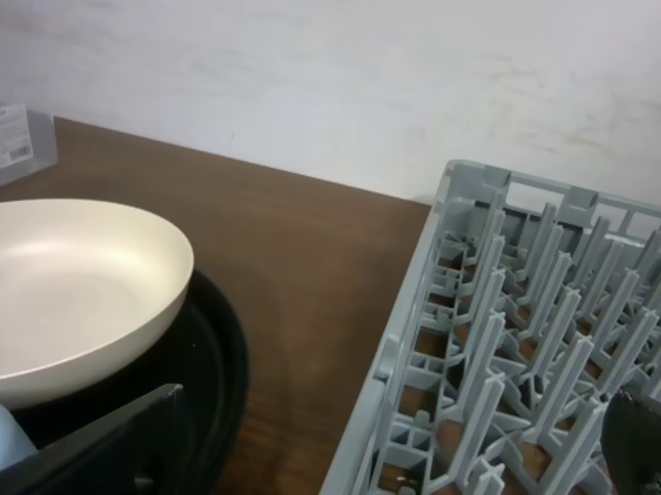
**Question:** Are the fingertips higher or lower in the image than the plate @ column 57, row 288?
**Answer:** lower

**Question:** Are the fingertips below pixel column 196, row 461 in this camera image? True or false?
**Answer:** false

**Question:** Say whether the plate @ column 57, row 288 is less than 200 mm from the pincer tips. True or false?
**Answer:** false

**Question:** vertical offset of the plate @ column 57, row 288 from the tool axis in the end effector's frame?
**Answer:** 103 mm down

